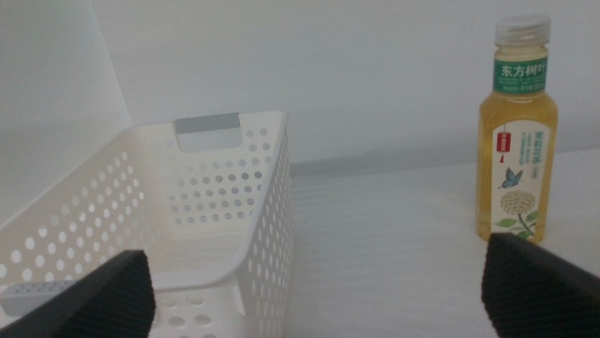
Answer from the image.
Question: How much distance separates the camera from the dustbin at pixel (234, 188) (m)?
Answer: 0.482

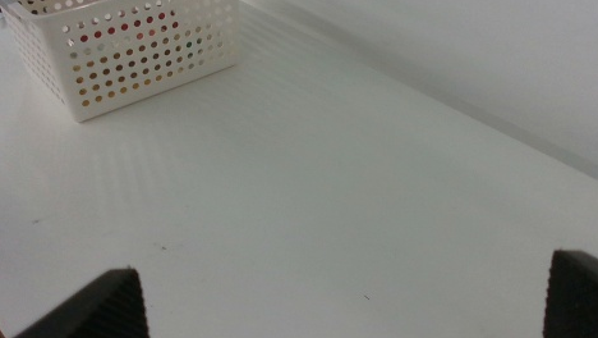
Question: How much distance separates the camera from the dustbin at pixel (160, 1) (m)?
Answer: 0.663

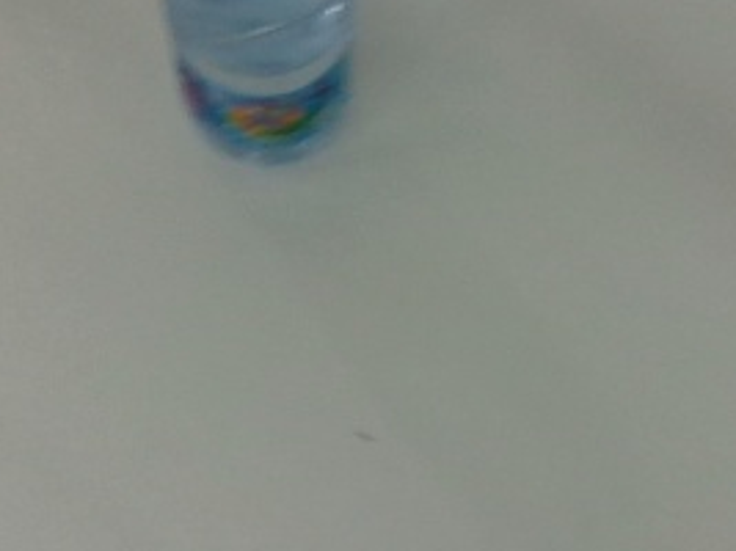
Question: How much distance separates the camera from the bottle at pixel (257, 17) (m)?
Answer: 0.411

